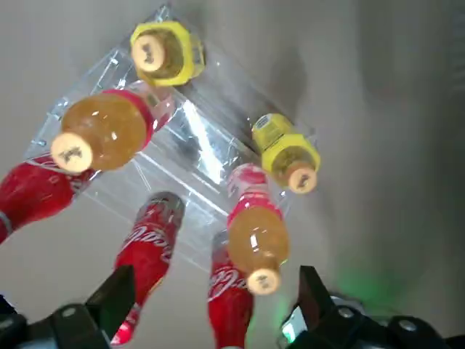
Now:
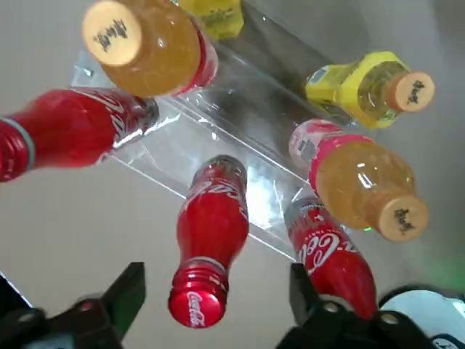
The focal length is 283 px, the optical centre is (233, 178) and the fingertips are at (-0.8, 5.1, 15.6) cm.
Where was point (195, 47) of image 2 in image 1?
[141, 130]
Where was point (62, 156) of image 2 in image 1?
[30, 217]
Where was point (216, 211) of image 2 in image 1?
[142, 258]
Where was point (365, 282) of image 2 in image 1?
[245, 313]
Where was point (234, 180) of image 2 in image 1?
[166, 224]
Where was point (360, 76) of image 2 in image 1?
[274, 153]
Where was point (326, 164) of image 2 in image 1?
[235, 219]
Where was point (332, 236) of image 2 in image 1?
[233, 273]
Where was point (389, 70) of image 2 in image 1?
[295, 153]
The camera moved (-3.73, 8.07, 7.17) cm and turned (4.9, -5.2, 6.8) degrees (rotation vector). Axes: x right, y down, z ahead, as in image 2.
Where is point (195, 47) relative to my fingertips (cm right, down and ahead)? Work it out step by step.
Same point in image 1: (141, 130)
Lens distortion: small
With the camera's turn undone = (141, 130) rotated by (-4.9, 5.2, -6.8) degrees = (166, 165)
Disparity in y = 165 - 47 = 118 px
Pixels from centre = 165 - 178 = -13 px
Depth = (focal length · move down - pixels from centre · move ahead) / disparity = (283 · 8.07 - (-13) · 7.17) / 118 = (2283.81 - (-93.21)) / 118 = 2377.02 / 118 = 20.1 cm
Right of the camera = (x - centre x) · depth / focal length = (195 - 233) · 20.1 / 283 = -2.7 cm
Down from the camera = (y - centre y) · depth / focal length = (47 - 178) · 20.1 / 283 = -9.3 cm
Offset = (right, down, depth) - fingertips = (-2.7, -9.3, 20.1) - (-0.8, 5.1, 15.6) = (-1.9, -14.4, 4.5) cm
Is that point where the fingertips would close? no
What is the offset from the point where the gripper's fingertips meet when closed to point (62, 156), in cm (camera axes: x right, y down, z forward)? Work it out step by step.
Same point in image 1: (30, 217)
Lens distortion: small
With the camera's turn undone = (30, 217) rotated by (-4.9, 5.2, -6.8) degrees = (70, 261)
Disparity in y = 261 - 156 = 105 px
Pixels from centre = 261 - 178 = 83 px
Depth = (focal length · move down - pixels from centre · move ahead) / disparity = (283 · 8.07 - 83 · 7.17) / 105 = (2283.81 - 595.11) / 105 = 1688.7 / 105 = 16.1 cm
Right of the camera = (x - centre x) · depth / focal length = (62 - 233) · 16.1 / 283 = -9.7 cm
Down from the camera = (y - centre y) · depth / focal length = (156 - 178) · 16.1 / 283 = -1.3 cm
Offset = (right, down, depth) - fingertips = (-9.7, -1.3, 16.1) - (-0.8, 5.1, 15.6) = (-8.9, -6.4, 0.5) cm
Is that point where the fingertips would close? no
